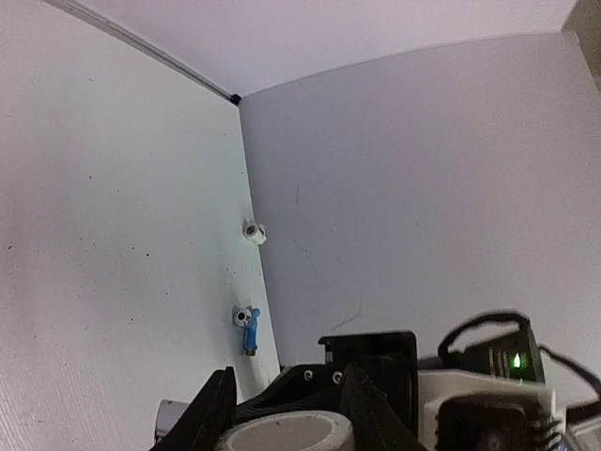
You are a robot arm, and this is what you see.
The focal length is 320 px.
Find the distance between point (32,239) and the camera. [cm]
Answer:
26.5 centimeters.
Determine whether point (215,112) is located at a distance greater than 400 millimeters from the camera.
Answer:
Yes.
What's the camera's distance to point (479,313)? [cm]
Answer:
63.4 centimeters.
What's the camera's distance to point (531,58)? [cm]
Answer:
58.3 centimeters.
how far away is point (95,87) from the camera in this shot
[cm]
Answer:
37.1 centimeters.
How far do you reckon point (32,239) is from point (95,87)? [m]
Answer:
0.234 meters.
